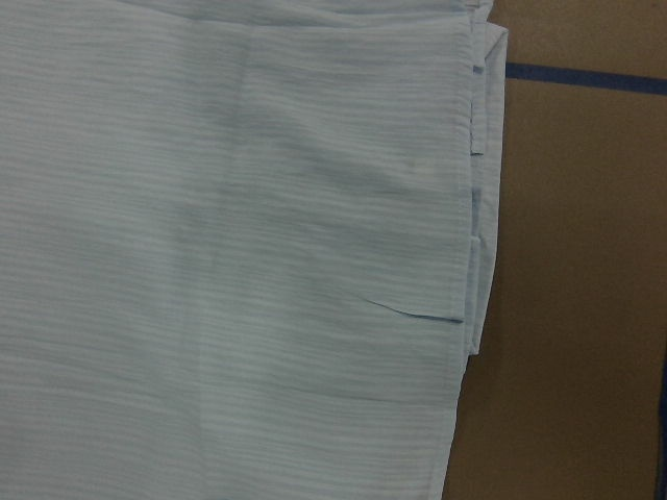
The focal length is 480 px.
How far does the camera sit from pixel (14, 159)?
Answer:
Approximately 31.8 centimeters
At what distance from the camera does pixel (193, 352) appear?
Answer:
Approximately 29.8 centimeters
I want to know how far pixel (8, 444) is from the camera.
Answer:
Approximately 29.8 centimeters
